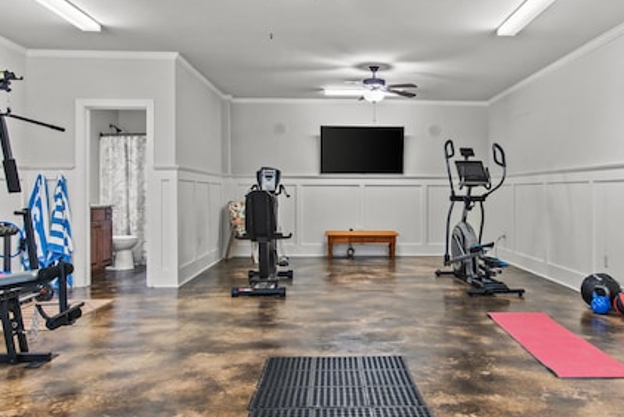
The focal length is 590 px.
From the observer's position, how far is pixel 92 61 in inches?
286

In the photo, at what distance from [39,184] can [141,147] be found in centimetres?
328

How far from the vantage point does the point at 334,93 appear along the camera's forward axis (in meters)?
9.64

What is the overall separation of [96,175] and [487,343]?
7594 mm

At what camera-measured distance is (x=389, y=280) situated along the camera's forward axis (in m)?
7.63

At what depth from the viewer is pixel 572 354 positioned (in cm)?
387

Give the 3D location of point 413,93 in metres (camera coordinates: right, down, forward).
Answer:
(1.56, -1.75, 8.96)

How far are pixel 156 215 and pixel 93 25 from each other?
225cm

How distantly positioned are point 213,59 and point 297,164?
345cm

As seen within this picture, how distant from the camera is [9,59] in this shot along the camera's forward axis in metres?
6.84

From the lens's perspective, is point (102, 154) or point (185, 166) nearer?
point (185, 166)

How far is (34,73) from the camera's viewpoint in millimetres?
7224

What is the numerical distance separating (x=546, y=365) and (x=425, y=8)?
3.38 metres

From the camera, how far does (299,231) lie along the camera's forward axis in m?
10.8

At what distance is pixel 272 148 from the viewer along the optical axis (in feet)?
35.3

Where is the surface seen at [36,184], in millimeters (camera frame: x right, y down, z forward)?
(-2979, -255, 6713)

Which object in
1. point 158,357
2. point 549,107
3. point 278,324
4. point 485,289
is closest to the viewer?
point 158,357

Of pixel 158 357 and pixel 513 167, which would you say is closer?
pixel 158 357

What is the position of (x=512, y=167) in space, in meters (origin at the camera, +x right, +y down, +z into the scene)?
(3.21, -0.65, 9.16)

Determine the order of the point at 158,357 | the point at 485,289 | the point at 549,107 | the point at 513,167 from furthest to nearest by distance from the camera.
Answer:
the point at 513,167
the point at 549,107
the point at 485,289
the point at 158,357

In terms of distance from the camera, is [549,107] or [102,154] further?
[102,154]

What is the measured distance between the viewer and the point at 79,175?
7162 mm

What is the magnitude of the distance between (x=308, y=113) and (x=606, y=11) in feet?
20.3
